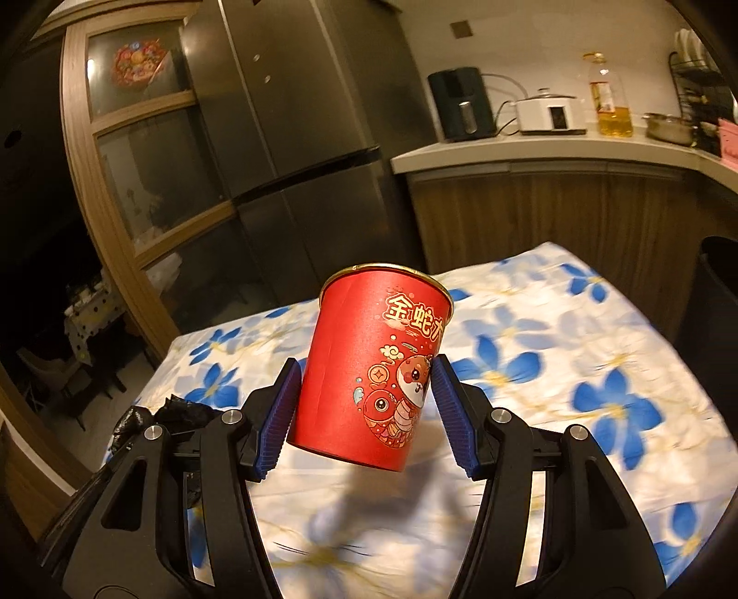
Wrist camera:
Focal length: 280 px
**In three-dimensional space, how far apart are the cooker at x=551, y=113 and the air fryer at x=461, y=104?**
330 mm

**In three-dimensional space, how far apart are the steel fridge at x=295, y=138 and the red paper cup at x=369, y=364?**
850 mm

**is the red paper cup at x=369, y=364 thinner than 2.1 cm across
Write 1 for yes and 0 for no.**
0

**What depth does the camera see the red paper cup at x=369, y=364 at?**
99 mm

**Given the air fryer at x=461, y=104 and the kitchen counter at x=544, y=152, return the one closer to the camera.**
the kitchen counter

